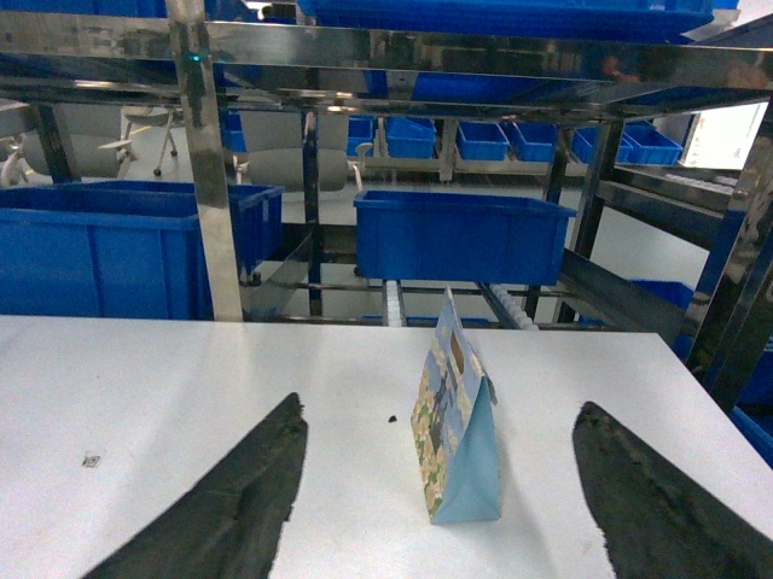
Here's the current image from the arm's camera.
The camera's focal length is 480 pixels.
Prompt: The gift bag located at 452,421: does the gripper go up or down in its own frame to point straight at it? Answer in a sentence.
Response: Move down.

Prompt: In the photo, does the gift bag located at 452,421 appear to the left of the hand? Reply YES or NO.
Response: NO

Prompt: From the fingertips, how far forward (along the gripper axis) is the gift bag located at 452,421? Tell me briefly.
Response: The gift bag located at 452,421: 0.200 m.

